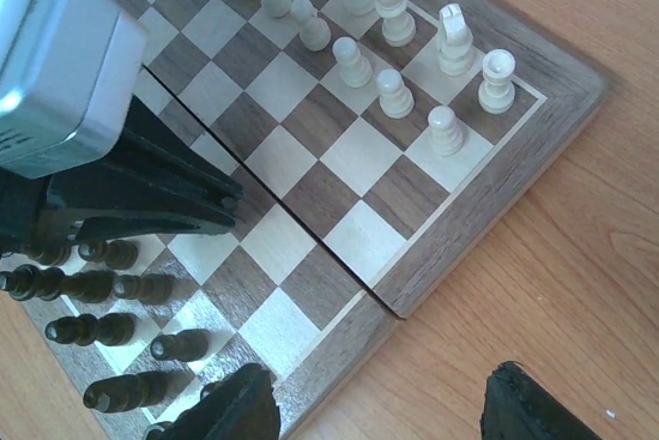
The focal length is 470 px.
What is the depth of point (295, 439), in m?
0.23
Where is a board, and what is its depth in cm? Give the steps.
Location: (278, 306)
Edges: (79, 391), (271, 197)
Size in the image = √((271 - 79)² + (391 - 197)²) = 273 px
Physical size ≈ 14.2 cm
Depth = focal length × physical size / size in the image = 470 × 14.2 / 273 = 24.4 cm
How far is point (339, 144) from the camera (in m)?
0.23
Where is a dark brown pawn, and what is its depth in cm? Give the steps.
Location: (118, 253)
Edges: (79, 254), (137, 254)
Size in the image = 137 - 79 = 58 px
Physical size ≈ 2.8 cm
Depth = focal length × physical size / size in the image = 470 × 2.8 / 58 = 22.7 cm
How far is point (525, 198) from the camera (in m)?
0.23
